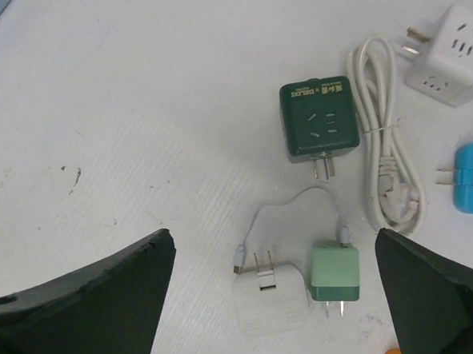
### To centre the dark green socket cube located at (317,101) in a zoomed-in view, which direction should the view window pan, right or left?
right

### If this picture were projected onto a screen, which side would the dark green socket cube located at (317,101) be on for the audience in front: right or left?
right

